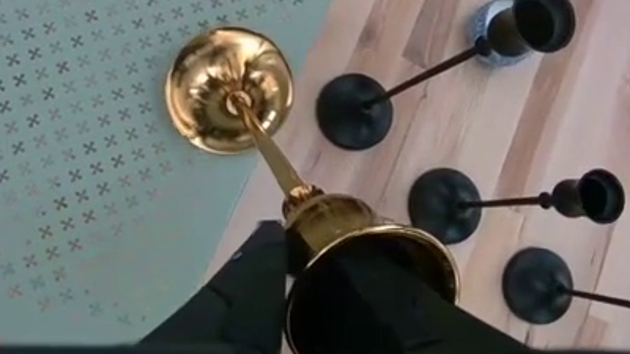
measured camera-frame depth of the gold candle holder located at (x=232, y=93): 24.2 cm.
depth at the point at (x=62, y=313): 24.3 cm.
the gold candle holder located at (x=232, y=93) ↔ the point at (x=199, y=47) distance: 3.2 cm.
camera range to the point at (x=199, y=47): 25.0 cm.
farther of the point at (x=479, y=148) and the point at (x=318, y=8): The point at (x=479, y=148).
